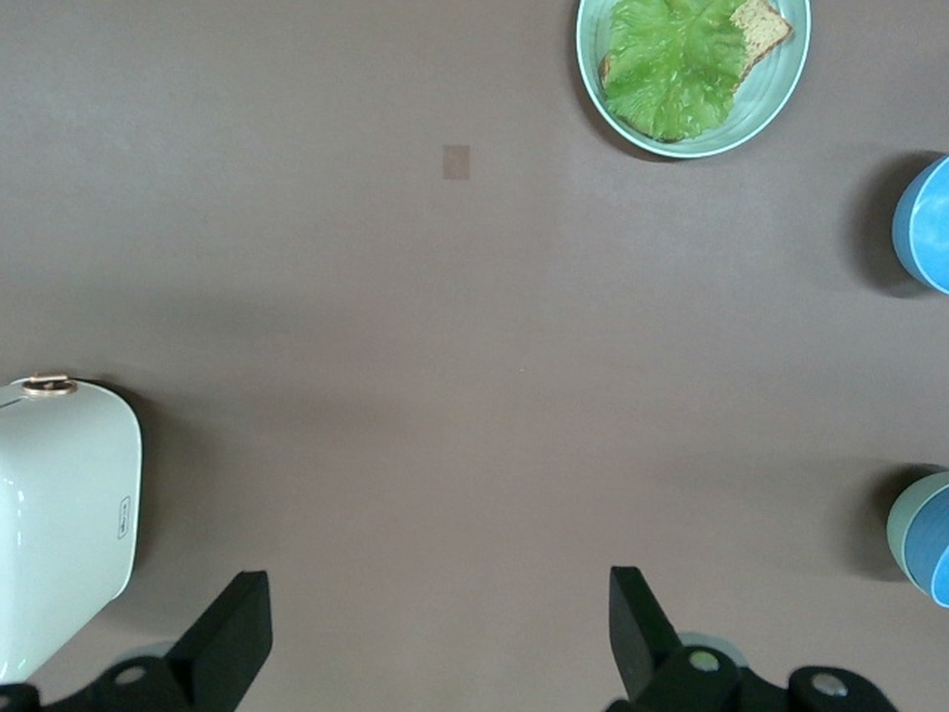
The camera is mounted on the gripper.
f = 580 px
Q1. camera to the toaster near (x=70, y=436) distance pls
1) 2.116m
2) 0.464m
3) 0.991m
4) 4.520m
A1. 2) 0.464m

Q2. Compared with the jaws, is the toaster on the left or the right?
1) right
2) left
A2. 2) left

